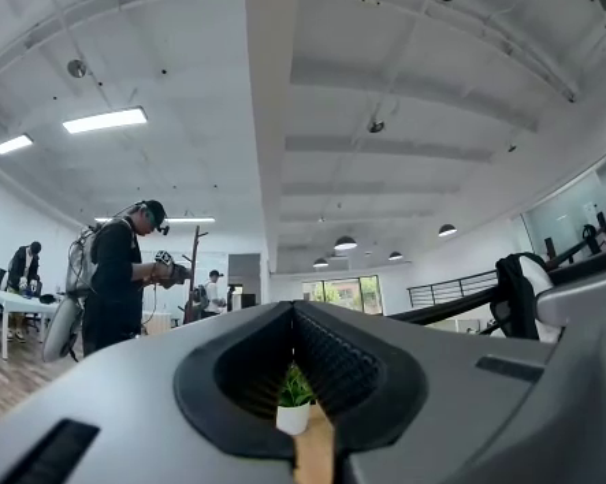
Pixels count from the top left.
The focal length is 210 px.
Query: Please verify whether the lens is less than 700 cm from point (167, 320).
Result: yes
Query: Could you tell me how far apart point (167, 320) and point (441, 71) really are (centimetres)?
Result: about 719.5 cm
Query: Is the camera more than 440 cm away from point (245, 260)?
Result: yes
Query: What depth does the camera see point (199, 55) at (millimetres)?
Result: about 1670 mm
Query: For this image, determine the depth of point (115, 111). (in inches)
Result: about 55.3 in
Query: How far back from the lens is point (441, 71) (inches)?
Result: about 79.5 in
